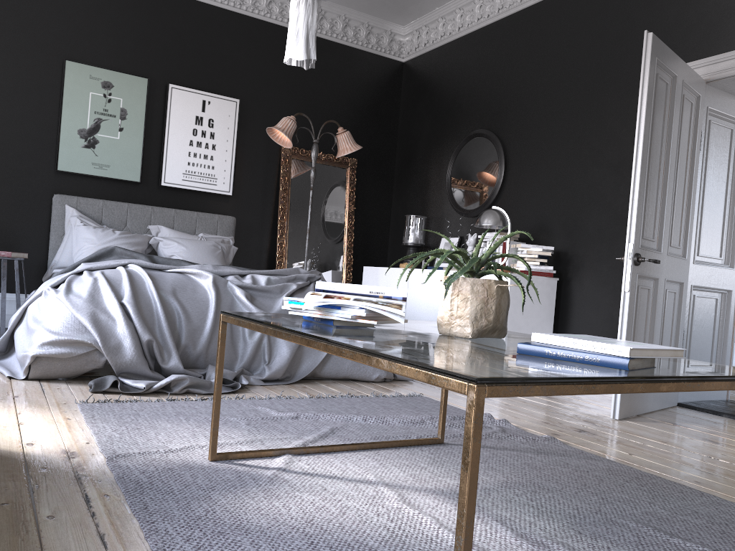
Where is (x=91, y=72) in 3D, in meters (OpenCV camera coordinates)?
(-2.68, -2.10, 6.19)

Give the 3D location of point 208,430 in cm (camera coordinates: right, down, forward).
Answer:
(-70, 63, 281)

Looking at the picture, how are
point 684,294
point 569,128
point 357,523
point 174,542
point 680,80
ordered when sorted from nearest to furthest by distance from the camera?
point 174,542, point 357,523, point 680,80, point 684,294, point 569,128

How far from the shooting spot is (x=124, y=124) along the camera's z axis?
6.37m

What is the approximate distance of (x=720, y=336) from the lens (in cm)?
498

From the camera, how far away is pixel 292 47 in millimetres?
3372

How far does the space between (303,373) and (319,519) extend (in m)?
2.44

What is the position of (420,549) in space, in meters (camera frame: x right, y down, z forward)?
(0.15, 0.71, 1.73)

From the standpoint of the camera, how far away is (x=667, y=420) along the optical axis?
13.2 feet

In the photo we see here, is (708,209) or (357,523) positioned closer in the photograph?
(357,523)

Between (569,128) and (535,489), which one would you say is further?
(569,128)

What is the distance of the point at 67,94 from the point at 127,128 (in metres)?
0.60

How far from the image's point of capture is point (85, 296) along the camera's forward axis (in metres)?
3.78

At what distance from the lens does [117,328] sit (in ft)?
12.2

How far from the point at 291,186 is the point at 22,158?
8.89ft

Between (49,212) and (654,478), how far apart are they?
5687mm

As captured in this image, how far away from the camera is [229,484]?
6.96ft

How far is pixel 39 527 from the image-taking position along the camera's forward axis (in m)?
1.68

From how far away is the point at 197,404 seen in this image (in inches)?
131

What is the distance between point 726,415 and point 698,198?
5.15ft

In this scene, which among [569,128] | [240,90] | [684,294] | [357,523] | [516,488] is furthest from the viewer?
[240,90]

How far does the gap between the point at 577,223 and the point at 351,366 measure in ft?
8.10
